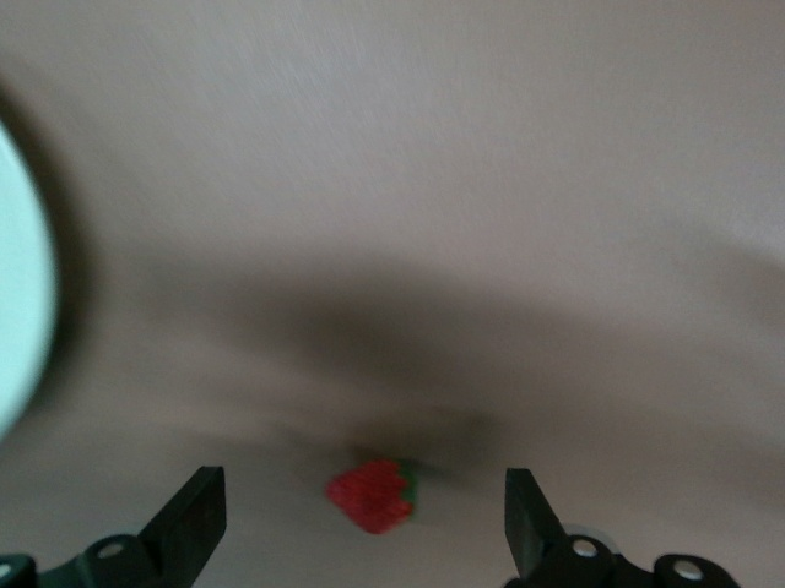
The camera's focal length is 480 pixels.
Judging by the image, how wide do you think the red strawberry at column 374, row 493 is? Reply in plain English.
0.034 metres, roughly.
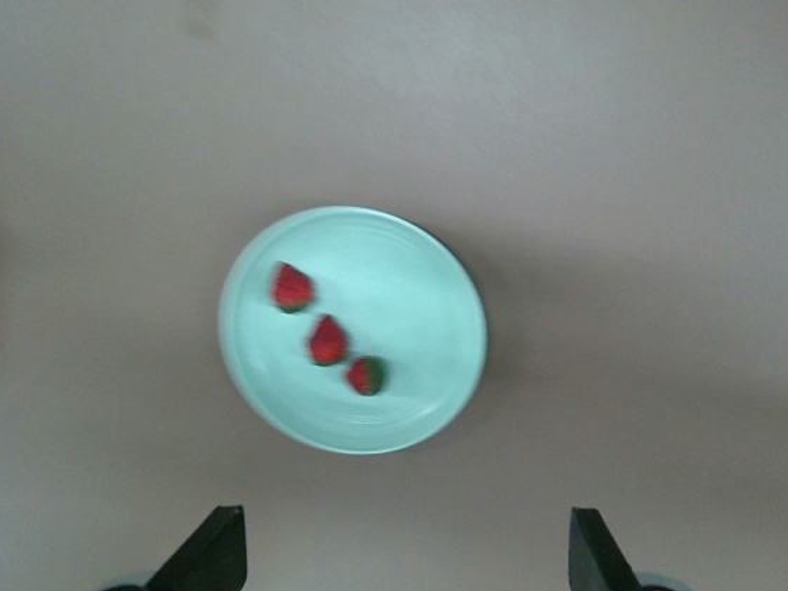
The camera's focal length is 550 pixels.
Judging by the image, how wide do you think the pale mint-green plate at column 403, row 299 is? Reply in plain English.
0.201 metres, roughly.
